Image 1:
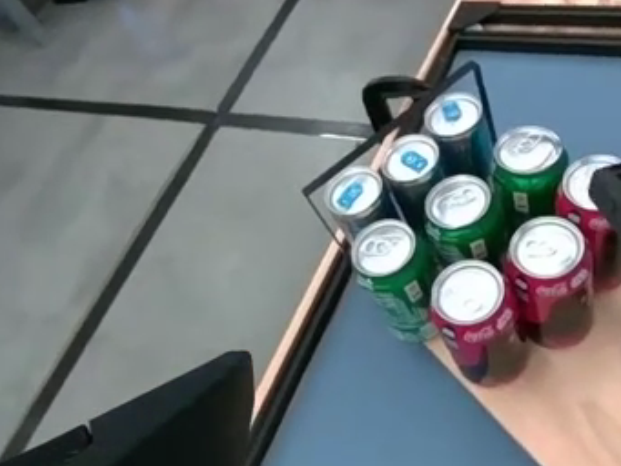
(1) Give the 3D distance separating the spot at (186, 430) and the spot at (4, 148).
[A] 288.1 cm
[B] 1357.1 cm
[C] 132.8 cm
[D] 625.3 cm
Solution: [A] 288.1 cm
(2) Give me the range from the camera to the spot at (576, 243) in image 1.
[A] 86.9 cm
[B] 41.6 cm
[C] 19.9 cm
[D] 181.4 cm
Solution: [B] 41.6 cm
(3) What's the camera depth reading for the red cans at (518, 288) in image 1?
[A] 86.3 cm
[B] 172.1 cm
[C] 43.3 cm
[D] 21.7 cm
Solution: [C] 43.3 cm
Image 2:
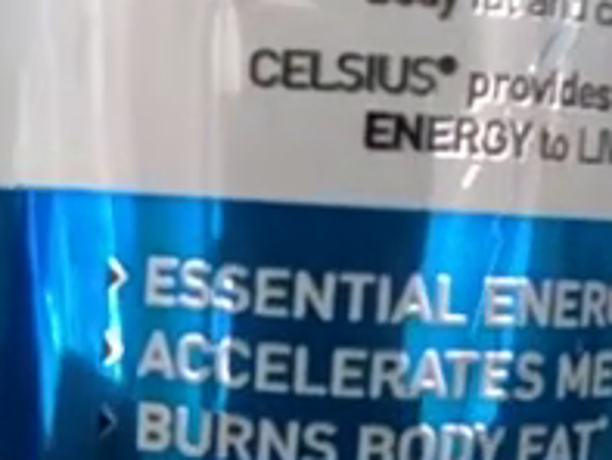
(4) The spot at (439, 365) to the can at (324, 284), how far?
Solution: 0.9 cm.
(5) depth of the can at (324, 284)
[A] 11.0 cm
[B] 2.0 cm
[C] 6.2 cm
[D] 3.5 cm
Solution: [C] 6.2 cm
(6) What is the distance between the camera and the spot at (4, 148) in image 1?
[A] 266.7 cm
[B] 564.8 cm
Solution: [A] 266.7 cm
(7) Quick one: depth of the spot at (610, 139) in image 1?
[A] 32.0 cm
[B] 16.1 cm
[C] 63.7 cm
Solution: [C] 63.7 cm
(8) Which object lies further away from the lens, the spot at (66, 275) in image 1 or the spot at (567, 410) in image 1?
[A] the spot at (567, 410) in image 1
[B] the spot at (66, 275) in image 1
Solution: [B] the spot at (66, 275) in image 1
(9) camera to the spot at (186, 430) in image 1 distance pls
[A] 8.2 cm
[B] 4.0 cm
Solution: [A] 8.2 cm
